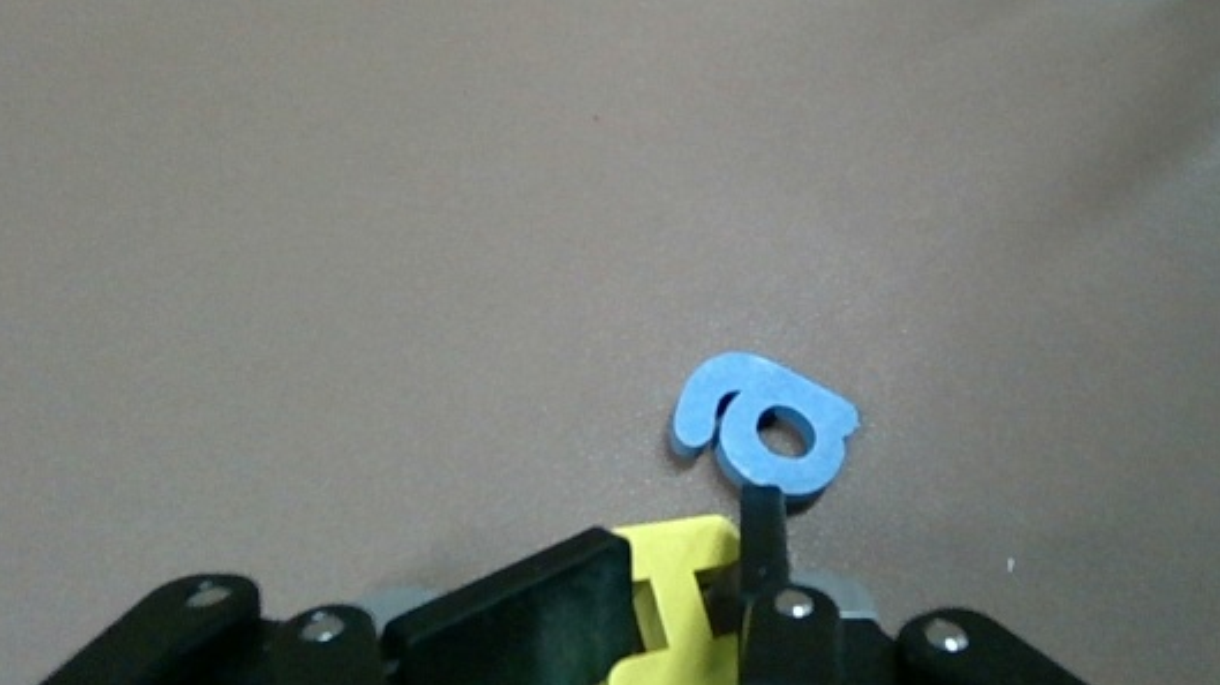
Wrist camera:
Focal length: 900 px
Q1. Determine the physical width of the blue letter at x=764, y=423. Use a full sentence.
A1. Edge to edge, the blue letter at x=764, y=423 spans 3.3 cm.

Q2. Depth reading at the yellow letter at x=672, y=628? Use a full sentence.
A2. From the look of it, the yellow letter at x=672, y=628 is 14.0 cm from the camera.

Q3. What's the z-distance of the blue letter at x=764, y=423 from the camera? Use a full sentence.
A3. From the viewpoint of this photo, the blue letter at x=764, y=423 is 17.4 cm away.

